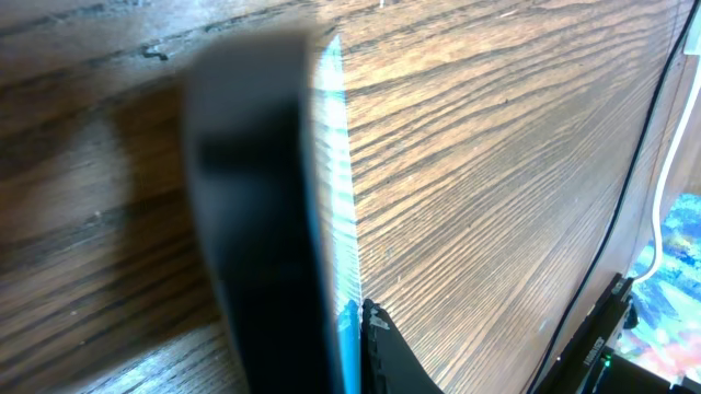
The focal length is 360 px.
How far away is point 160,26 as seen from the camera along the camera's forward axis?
0.215 ft

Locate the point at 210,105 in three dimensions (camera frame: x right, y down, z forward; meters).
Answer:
(-0.028, -0.018, 0.071)

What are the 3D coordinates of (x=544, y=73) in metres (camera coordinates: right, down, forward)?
(0.093, -0.059, 0.170)

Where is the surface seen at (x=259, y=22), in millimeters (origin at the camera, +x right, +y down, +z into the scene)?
(-20, -38, 77)

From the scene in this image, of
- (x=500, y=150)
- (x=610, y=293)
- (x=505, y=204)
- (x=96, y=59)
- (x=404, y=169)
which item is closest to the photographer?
(x=96, y=59)

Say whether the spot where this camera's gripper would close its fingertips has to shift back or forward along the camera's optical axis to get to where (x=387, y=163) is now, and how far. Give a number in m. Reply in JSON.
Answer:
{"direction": "forward", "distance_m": 0.021}

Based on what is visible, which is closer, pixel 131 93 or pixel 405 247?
pixel 131 93

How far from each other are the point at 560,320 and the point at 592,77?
9.49 inches

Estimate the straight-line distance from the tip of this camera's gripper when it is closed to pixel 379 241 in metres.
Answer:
0.037

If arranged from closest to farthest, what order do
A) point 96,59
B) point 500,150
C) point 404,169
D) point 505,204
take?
point 96,59
point 404,169
point 500,150
point 505,204

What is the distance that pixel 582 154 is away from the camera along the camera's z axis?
241mm

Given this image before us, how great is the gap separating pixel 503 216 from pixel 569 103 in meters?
0.077

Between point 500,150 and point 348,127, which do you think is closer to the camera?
point 348,127

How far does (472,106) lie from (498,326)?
16.2cm

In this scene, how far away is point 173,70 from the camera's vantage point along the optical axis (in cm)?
6.9

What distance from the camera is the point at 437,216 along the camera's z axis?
0.145 metres

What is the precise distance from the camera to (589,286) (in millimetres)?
387

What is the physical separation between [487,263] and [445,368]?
0.064 m

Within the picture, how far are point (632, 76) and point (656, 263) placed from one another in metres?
0.395

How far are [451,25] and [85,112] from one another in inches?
4.16

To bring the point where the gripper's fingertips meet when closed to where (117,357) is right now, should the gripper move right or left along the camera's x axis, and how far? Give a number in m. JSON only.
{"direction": "left", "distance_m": 0.051}

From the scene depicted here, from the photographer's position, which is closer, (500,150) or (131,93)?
(131,93)

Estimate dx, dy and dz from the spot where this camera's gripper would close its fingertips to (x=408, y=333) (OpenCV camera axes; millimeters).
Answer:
(26, 27, 63)

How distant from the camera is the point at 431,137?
127mm

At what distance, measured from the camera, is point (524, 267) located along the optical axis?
0.759ft

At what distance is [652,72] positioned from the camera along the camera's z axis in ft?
0.959

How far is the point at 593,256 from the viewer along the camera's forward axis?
1.159 feet
